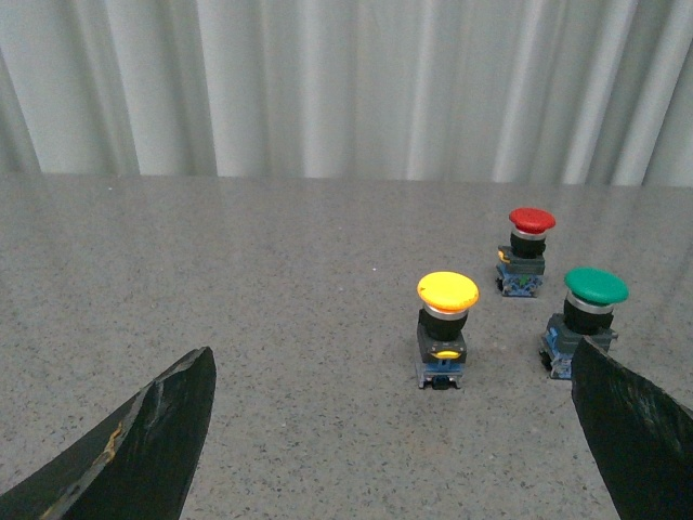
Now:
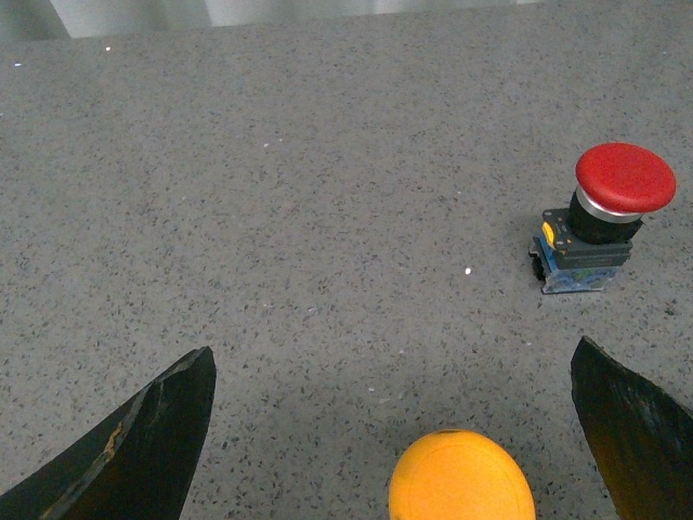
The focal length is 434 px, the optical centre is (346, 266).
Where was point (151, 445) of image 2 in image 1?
on the gripper
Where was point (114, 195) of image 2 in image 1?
[248, 242]
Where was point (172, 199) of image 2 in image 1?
[283, 247]
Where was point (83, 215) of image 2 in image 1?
[230, 249]
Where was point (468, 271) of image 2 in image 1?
hidden
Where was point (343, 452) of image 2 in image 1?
[385, 345]
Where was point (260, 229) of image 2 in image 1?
[336, 262]
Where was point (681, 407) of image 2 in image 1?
on the gripper
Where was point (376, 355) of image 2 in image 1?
[403, 313]
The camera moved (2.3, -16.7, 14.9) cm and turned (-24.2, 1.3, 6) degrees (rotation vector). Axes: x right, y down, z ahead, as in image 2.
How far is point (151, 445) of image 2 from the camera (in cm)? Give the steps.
Same point in image 1: it moves with the camera, so can't triangulate
Depth by eye ≈ 7.3 cm
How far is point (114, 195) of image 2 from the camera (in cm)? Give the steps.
Same point in image 1: (248, 242)
Lens distortion: small
Corrected for the turn = (248, 242) rotated by (24.2, -1.3, -6) degrees = (212, 54)
Shift in y = 54 - 195 = -141 px
Pixels from centre = 54 - 266 = -212 px
Depth = (focal length × move down - pixels from centre × move ahead) / shift = (434 × (-16.7) - (-212) × 14.9) / (-141) = (-7247.8 - (-3158.8)) / (-141) = -4089 / (-141) = 29.0 cm
